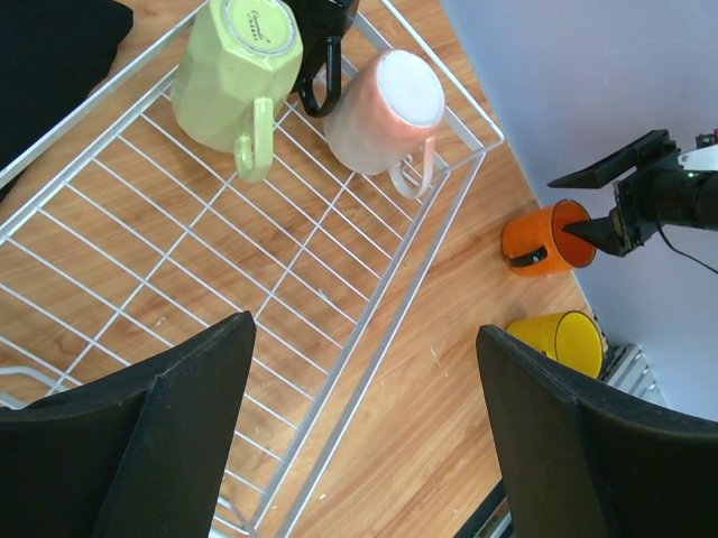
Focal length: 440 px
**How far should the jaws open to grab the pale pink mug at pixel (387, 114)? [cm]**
Approximately 8.7 centimetres

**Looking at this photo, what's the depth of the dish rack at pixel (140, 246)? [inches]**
Approximately 14.5 inches

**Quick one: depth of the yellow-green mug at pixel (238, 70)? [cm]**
Approximately 28.1 centimetres

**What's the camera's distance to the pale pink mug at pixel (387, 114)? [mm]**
Approximately 360 millimetres

